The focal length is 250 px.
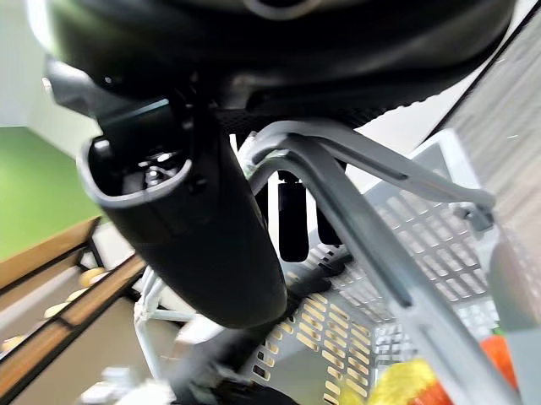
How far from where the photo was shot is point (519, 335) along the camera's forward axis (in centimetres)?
14.5

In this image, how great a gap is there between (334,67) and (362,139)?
33mm

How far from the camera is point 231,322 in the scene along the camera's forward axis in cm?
8.2

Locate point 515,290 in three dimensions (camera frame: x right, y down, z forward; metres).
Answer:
(0.149, 0.049, 0.154)

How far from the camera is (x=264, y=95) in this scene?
0.056 m

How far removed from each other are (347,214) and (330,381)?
34.0cm

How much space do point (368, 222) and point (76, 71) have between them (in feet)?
0.274

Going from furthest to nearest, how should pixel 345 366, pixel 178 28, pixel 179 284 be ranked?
pixel 345 366 > pixel 179 284 > pixel 178 28

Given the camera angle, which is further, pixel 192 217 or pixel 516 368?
pixel 516 368

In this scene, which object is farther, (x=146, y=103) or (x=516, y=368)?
(x=516, y=368)

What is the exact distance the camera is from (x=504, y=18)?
6.0 centimetres

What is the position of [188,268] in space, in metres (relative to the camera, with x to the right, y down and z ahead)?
(-0.020, 0.014, 0.063)

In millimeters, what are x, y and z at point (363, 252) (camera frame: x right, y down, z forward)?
(33, 15, 90)

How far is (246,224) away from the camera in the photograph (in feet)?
0.199

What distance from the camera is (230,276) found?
6.7 cm

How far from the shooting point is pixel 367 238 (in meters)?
0.089

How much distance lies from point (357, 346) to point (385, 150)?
38.0 centimetres

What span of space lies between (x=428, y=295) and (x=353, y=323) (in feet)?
1.163

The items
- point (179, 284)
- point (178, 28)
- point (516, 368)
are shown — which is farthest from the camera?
point (516, 368)

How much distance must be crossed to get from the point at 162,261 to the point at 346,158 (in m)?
0.060

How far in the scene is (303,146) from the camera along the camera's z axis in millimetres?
74

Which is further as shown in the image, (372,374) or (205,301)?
(372,374)

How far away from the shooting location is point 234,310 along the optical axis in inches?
3.06
